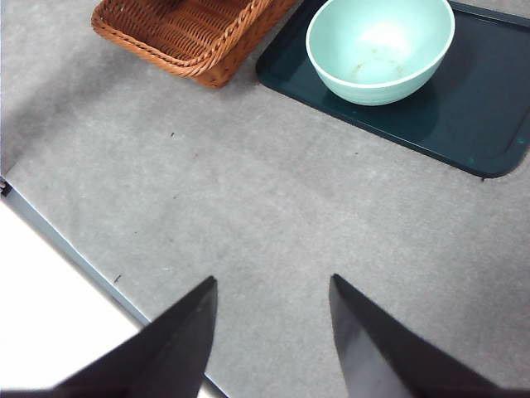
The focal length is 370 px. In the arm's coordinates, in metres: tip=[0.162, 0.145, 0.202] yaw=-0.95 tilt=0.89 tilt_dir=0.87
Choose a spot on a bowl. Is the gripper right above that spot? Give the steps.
Bowl: at (380, 46)
Where the gripper would land: (343, 348)
Error right in the image: about 0.062 m
Error up in the image: about 0.275 m
Image right, in the arm's axes = (cos(yaw), sin(yaw)) = (cos(-0.95), sin(-0.95)) = (0.582, -0.813)
Image up, in the arm's axes = (-sin(yaw), cos(yaw)) = (0.813, 0.582)
Move = error right * image right + error up * image up = 0.062 * (0.582, -0.813) + 0.275 * (0.813, 0.582) = (0.260, 0.110) m
Goal = tip + move = (0.162, 0.145) + (0.260, 0.110) = (0.422, 0.255) m
Length of the move = sqrt(0.260^2 + 0.110^2) = 0.282 m
Lined up (within 0.02 m)? 0.282 >= 0.02, so no
